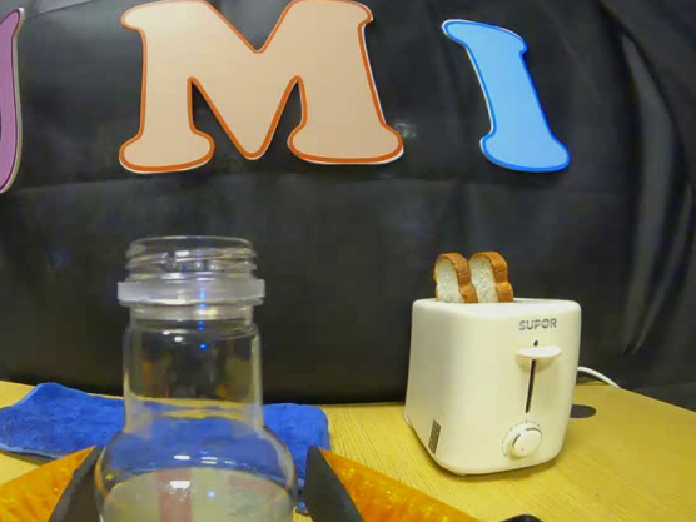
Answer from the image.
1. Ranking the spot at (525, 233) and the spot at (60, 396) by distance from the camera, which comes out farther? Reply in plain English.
the spot at (525, 233)
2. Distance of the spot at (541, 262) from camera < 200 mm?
Nope
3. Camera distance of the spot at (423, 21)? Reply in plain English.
The spot at (423, 21) sits about 536 mm away.
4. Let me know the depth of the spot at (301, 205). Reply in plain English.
Around 497 mm.
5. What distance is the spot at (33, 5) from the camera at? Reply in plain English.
The spot at (33, 5) sits about 416 mm away.
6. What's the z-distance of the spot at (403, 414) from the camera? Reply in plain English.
500 mm, roughly.
